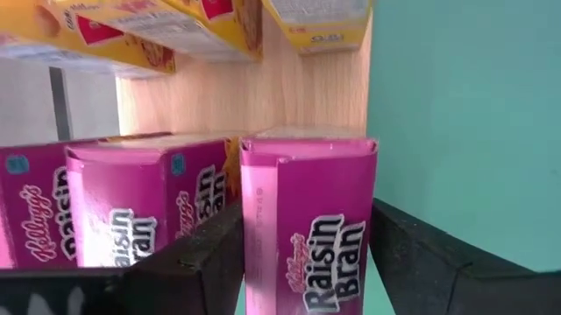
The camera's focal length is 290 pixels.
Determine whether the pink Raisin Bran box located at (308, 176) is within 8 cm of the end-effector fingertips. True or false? True.
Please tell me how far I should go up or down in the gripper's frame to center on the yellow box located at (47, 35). Up 6.5 cm.
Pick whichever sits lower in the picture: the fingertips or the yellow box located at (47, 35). The fingertips.
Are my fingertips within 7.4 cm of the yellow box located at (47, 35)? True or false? False.
